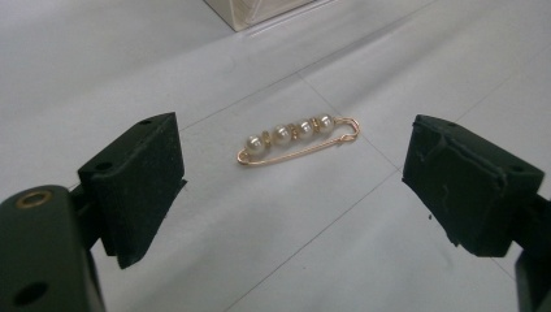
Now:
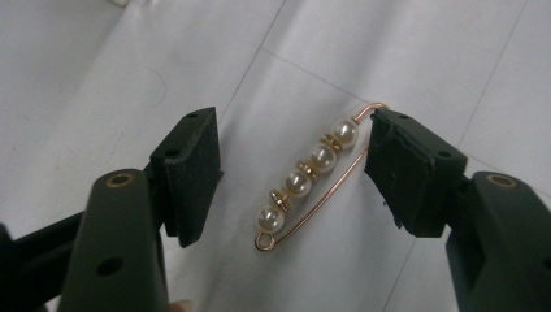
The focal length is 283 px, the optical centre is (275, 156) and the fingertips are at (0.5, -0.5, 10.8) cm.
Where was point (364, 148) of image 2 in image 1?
[337, 139]
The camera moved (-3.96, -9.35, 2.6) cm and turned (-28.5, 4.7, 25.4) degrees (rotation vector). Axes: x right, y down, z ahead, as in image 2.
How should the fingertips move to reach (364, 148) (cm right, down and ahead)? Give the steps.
In image 1: (337, 139)
Lens distortion: small
With the camera's turn undone = (337, 139) rotated by (28.5, -4.7, -25.4) degrees = (272, -41)
Shift in y = -41 - 148 = -189 px
Pixels from centre = -41 - 156 = -197 px
Depth = (focal length * move down - pixels from centre * move ahead) / shift = (283 * (-9.35) - (-197) * 2.6) / (-189) = (-2646.05 - (-512.2)) / (-189) = -2133.85 / (-189) = 11.3 cm
Right of the camera = (x - centre x) * depth / focal length = (364 - 275) * 11.3 / 283 = 3.6 cm
Down from the camera = (y - centre y) * depth / focal length = (148 - 156) * 11.3 / 283 = -0.3 cm
Offset = (right, down, depth) - fingertips = (3.6, -0.3, 11.3) - (0.5, -0.5, 10.8) = (3.1, 0.2, 0.5) cm
Between the fingers? maybe
